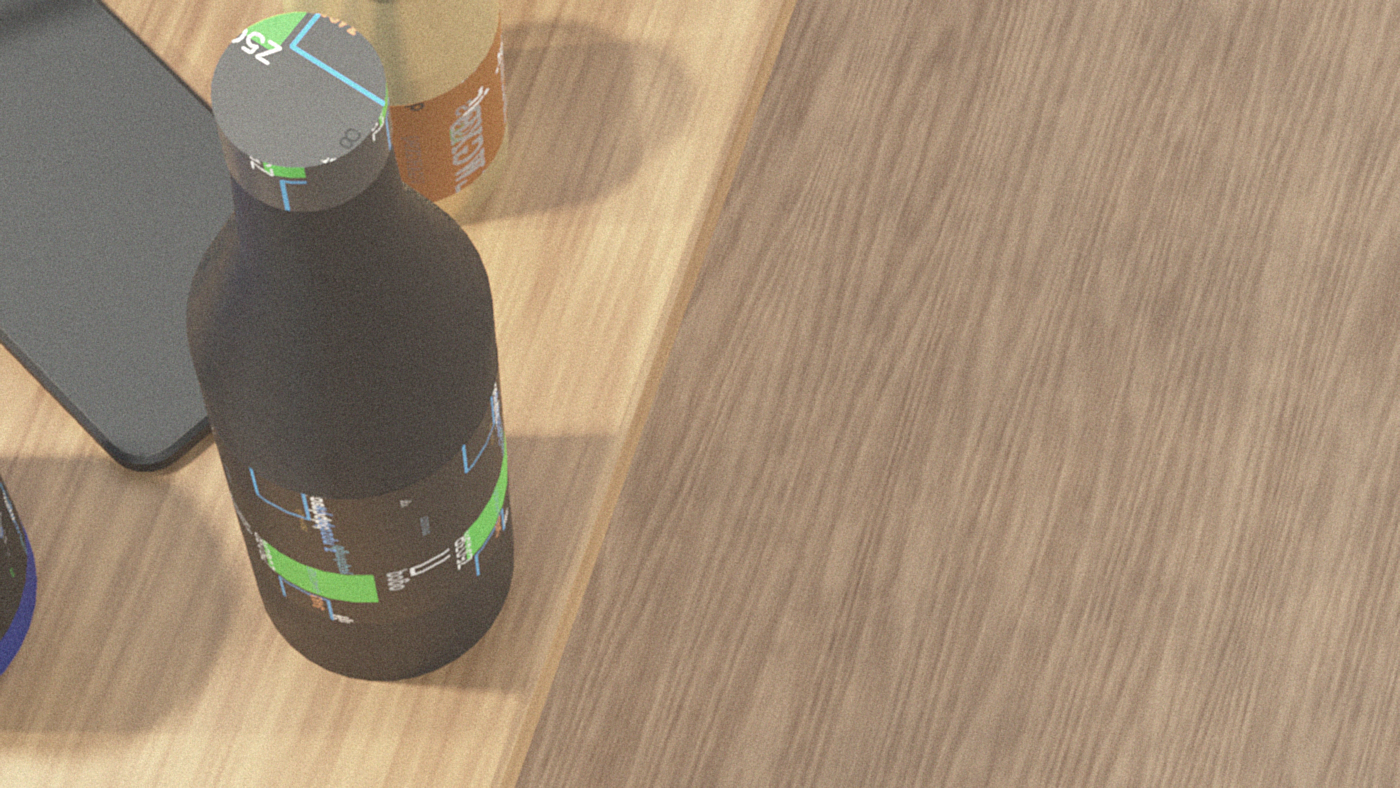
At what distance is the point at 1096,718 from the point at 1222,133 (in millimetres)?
310

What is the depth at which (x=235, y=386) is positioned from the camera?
2.195 feet

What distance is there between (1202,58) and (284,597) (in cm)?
104.9

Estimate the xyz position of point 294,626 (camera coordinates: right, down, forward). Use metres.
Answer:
(-0.091, 0.052, 0.784)

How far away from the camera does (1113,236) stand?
1.698 metres

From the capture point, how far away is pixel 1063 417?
166.0cm

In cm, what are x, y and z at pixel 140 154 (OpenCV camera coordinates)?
(-13.4, -5.8, 84.2)

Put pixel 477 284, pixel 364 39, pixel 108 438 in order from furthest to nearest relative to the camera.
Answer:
pixel 108 438
pixel 477 284
pixel 364 39

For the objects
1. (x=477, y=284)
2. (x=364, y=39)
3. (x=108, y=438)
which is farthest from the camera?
(x=108, y=438)

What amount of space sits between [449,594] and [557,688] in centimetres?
84.5

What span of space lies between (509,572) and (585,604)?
819mm

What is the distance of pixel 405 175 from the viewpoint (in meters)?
0.816

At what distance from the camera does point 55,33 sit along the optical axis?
0.854m

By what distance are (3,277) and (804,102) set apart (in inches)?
36.53

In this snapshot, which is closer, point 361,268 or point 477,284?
point 361,268

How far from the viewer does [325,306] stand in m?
0.643

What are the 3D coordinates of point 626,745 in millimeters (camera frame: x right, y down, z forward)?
(-33, 160, 1593)

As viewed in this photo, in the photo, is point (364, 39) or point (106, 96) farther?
point (106, 96)

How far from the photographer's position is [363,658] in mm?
786

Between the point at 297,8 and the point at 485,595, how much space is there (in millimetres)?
137

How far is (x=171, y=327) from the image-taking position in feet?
2.704

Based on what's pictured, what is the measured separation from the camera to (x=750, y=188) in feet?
5.592

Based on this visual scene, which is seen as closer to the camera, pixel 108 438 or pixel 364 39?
pixel 364 39
